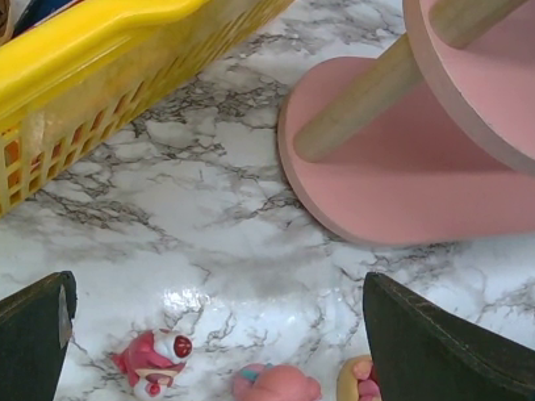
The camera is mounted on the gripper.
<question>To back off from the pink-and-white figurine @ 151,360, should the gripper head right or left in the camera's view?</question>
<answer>right</answer>
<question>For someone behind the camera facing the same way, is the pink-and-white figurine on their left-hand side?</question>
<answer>yes</answer>
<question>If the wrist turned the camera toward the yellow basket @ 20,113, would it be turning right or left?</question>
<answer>left</answer>
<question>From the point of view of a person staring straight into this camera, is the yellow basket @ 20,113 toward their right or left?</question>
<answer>right</answer>
